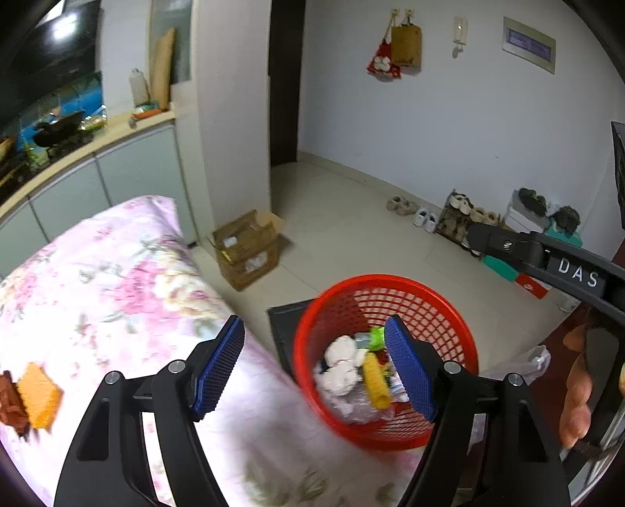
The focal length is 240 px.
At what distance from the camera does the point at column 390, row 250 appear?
About 53.5 in from the camera.

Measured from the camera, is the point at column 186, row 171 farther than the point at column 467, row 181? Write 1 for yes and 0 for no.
0

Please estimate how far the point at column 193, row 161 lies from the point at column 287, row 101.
Close to 57.2 in.

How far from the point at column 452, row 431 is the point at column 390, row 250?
approx 54.5 in

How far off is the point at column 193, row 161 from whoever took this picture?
It's 33.2 in away.

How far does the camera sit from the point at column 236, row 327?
Roughly 4.0 in.

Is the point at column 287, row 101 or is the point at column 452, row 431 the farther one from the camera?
the point at column 287, row 101

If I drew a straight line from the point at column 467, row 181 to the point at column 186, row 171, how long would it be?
Straight line: 68.6 in.

